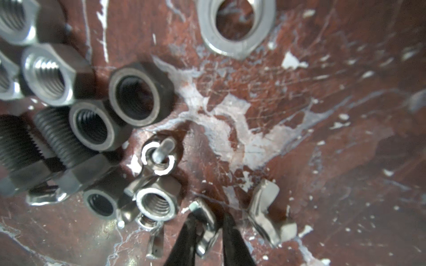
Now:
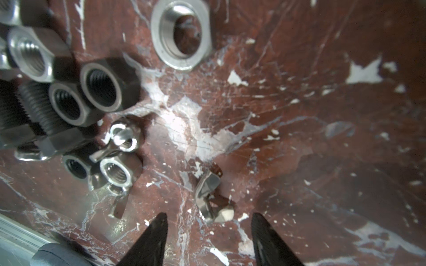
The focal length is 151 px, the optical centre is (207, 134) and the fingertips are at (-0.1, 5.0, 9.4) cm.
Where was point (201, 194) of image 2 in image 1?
[259, 211]
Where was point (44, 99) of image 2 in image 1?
[64, 126]
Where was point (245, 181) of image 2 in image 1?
[307, 185]
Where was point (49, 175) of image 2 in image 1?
[63, 219]
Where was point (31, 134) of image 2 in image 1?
[46, 171]
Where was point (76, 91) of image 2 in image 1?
[103, 108]
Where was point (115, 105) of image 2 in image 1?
[152, 115]
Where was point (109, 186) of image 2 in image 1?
[139, 220]
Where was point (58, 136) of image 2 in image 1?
[81, 167]
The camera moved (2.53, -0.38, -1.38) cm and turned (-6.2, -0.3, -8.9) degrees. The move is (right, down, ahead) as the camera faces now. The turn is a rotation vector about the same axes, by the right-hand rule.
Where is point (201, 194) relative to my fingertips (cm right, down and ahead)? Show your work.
Match in image 1: (259, 211)
Lens distortion: small
With the camera's turn undone = (259, 211) rotated by (6.2, 0.3, 8.9) degrees = (247, 198)
Parallax in x = 247 - 201 = 46 px
Pixels from centre = 247 - 207 = 40 px
Depth = (focal length * move right - pixels from centre * move ahead) / parallax = (151 * 2.53 - 40 * (-1.38)) / 46 = (382.03 - (-55.2)) / 46 = 437.23 / 46 = 9.5 cm
Right of the camera ~ -0.4 cm
Down from the camera ~ 3.6 cm
From the fingertips = (right, down, depth) - fingertips = (-0.4, 3.6, 9.5) - (-0.1, 5.0, 9.4) = (-0.3, -1.4, 0.1) cm
Would the fingertips close on that exact spot? maybe
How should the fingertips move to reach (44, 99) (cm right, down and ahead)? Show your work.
Match in image 1: (64, 126)
Lens distortion: small
With the camera's turn undone = (64, 126) rotated by (6.2, 0.3, 8.9) degrees = (67, 87)
Parallax in x = 67 - 44 = 23 px
Pixels from centre = 67 - 207 = -140 px
Depth = (focal length * move right - pixels from centre * move ahead) / parallax = (151 * 2.53 - (-140) * (-1.38)) / 23 = (382.03 - 193.2) / 23 = 188.83 / 23 = 8.2 cm
Right of the camera = (x - centre x) * depth / focal length = (44 - 207) * 8.2 / 151 = -8.9 cm
Down from the camera = (y - centre y) * depth / focal length = (99 - 134) * 8.2 / 151 = -1.9 cm
From the fingertips = (right, down, depth) - fingertips = (-8.9, -1.9, 8.2) - (-0.1, 5.0, 9.4) = (-8.8, -6.9, -1.2) cm
Would the fingertips close on that exact spot? no
